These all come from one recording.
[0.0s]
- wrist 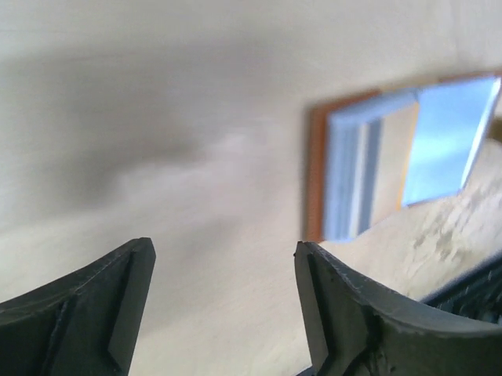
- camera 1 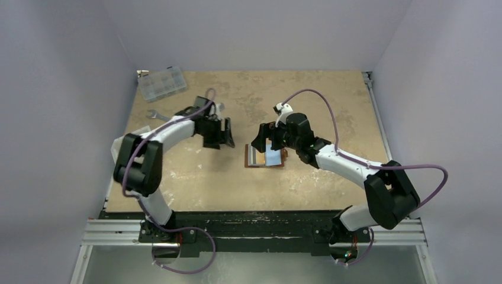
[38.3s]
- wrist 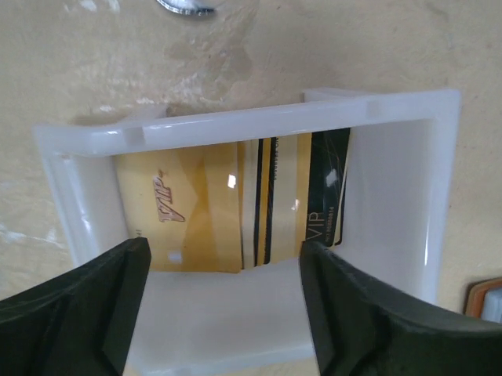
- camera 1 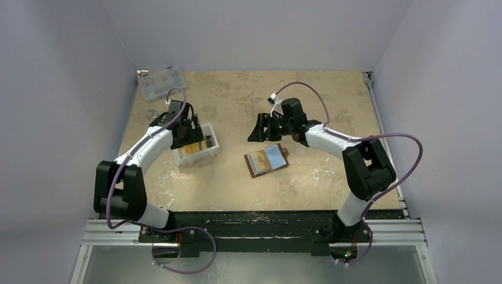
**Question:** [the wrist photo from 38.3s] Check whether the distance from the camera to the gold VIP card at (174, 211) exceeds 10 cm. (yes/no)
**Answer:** Yes.

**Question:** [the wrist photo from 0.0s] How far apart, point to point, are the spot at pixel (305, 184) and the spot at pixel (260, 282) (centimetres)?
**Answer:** 7.9 cm.

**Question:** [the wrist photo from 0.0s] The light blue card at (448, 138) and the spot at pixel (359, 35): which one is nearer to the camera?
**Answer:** The spot at pixel (359, 35).

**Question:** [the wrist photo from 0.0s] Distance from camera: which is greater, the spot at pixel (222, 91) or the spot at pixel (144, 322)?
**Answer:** The spot at pixel (144, 322).

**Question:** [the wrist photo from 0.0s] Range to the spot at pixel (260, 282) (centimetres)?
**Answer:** 24.3 cm.

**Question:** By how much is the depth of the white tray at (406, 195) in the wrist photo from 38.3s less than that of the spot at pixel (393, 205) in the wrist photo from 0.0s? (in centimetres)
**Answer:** 8.4 cm.

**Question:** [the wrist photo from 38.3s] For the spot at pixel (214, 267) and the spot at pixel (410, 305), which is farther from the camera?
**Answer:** The spot at pixel (214, 267).

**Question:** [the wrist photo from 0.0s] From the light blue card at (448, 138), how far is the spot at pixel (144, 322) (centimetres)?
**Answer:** 24.1 cm.

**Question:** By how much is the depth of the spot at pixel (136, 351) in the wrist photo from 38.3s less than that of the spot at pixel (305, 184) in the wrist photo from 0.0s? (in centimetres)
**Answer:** 5.1 cm.

